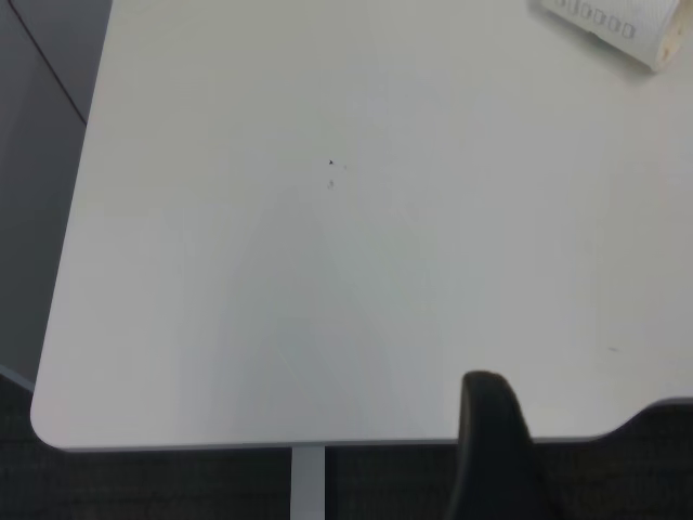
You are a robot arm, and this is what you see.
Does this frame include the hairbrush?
nope
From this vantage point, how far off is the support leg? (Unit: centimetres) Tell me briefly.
123.6 centimeters.
